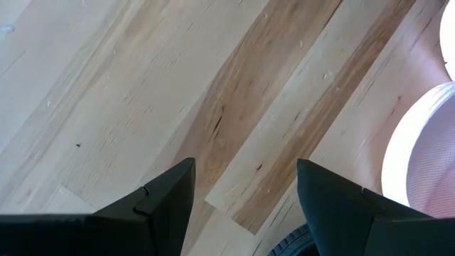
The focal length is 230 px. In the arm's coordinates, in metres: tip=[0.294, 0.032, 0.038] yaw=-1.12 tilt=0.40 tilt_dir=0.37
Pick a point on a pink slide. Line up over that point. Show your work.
Pink slide: pixel (426, 156)
Going straight down, the gripper lands at: (241, 160)
Error right in the picture ≈ 0.138 m
Error up in the picture ≈ 0.002 m
Picture right, in the arm's axes = (cos(yaw), sin(yaw)) = (cos(-1.12), sin(-1.12)) = (0.436, -0.900)
Picture up, in the arm's axes = (-sin(yaw), cos(yaw)) = (0.900, 0.436)
Move = error right * picture right + error up * picture up = 0.138 * (0.436, -0.900) + 0.002 * (0.900, 0.436) = (0.062, -0.123) m
Target = tip + move = (0.294, 0.032) + (0.062, -0.123) = (0.356, -0.091) m
Distance to move = sqrt(0.062^2 + (-0.123)^2) = 0.138 m
Lined up to begin with (within 0.02 m)? 0.138 >= 0.02, so no
